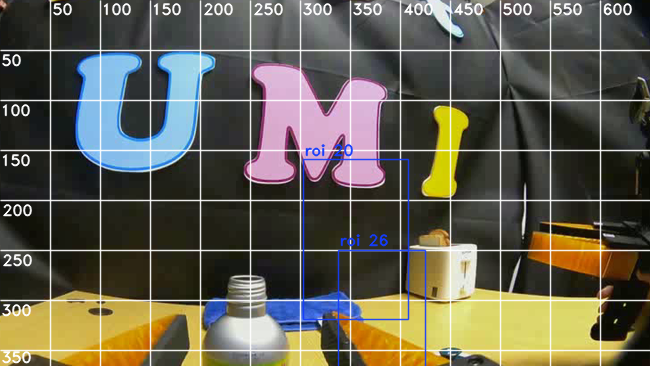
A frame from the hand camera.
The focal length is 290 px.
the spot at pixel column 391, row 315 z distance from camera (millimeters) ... 554
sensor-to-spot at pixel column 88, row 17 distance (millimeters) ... 458
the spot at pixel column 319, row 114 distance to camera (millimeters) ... 633
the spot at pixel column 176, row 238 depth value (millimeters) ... 524
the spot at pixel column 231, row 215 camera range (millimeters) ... 565
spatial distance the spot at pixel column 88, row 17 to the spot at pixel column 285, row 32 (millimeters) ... 581
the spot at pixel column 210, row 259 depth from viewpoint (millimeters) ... 546
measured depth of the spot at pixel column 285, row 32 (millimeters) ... 625
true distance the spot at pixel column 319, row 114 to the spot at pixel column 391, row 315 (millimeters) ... 533
